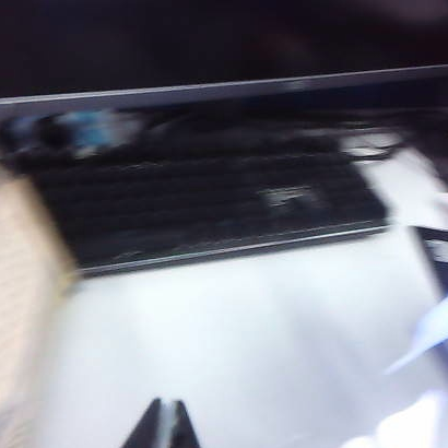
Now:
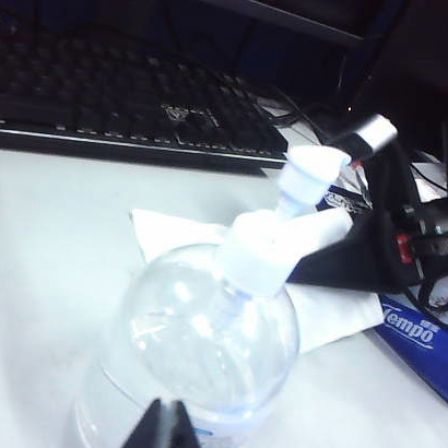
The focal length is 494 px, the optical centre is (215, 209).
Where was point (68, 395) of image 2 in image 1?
out of view
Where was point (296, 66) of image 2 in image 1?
[398, 90]
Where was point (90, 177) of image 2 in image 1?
[209, 285]
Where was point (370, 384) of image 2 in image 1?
out of view
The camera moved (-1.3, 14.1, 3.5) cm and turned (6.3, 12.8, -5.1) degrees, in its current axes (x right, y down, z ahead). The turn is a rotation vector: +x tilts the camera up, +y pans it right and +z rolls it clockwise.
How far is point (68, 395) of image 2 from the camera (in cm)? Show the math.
Same point in image 1: out of view, so can't triangulate
Depth: about 24.8 cm
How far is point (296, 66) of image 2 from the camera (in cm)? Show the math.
Same point in image 1: (398, 90)
Lens distortion: small
Without the rotation = (398, 90) rotated by (-6.3, -12.8, 5.1) degrees = (285, 162)
Shift in y = 162 - 66 = 96 px
Pixels from centre = 162 - 209 = -47 px
Depth = (focal length * move down - pixels from centre * move ahead) / shift = (494 * 14.1 - (-47) * 3.5) / 96 = (6965.4 - (-164.5)) / 96 = 7129.9 / 96 = 74.3 cm
